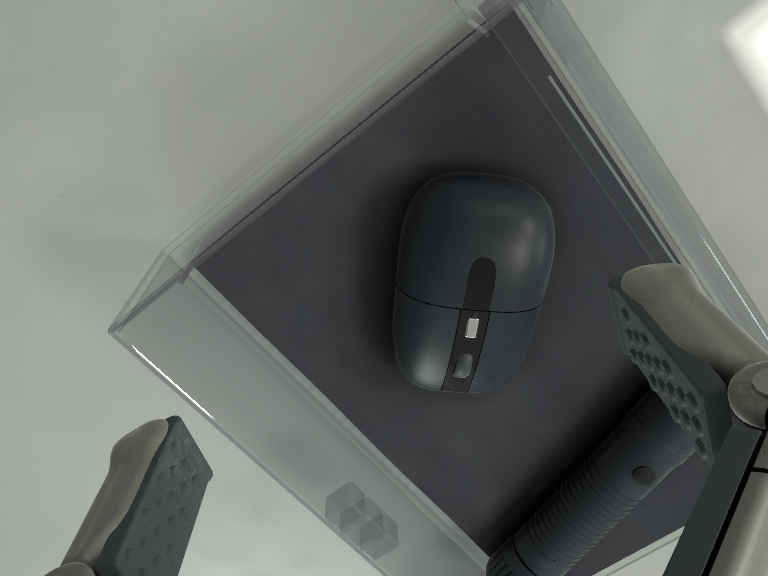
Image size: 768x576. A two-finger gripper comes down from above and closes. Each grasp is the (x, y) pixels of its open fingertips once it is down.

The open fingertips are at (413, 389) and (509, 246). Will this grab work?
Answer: No

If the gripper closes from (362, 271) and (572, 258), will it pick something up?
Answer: Yes

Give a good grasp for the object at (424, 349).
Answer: [[369, 277], [561, 283]]

